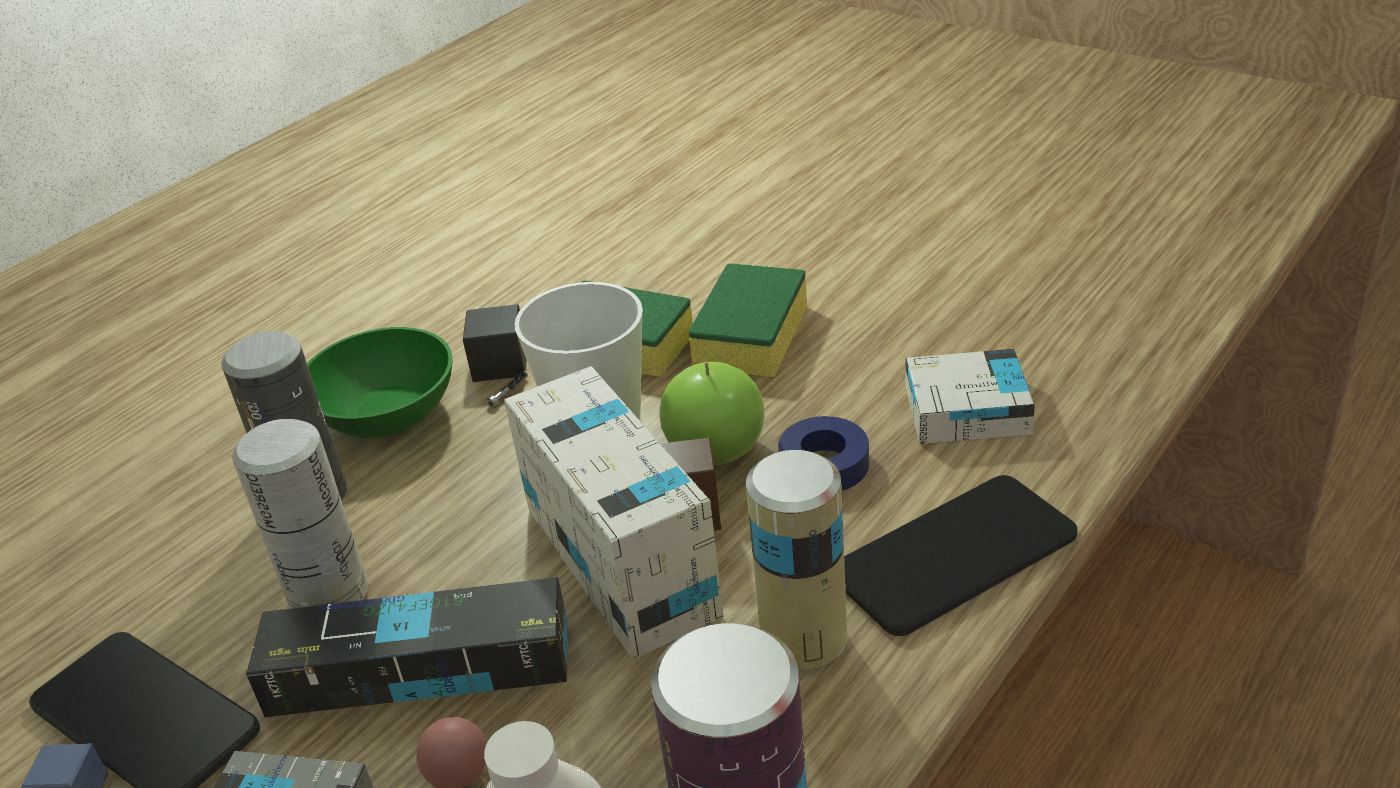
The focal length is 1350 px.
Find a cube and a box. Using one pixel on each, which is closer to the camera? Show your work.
Cube: pixel (493, 343), depth ≈ 106.6 cm
Box: pixel (968, 396), depth ≈ 96.7 cm
Depths: 96.7 < 106.6
Answer: box
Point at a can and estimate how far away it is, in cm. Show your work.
Location: (799, 554)
Edge pixels: (753, 563), (843, 556)
Size in the image = √((843 - 753)² + (563 - 556)²) = 90 px
True size ≈ 5.1 cm
Distance from the camera = focal length × true size / size in the image = 1350 × 5.1 / 90 = 76.5 cm
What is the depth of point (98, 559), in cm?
95.5
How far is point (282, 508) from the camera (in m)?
0.820
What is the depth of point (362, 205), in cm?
135.5
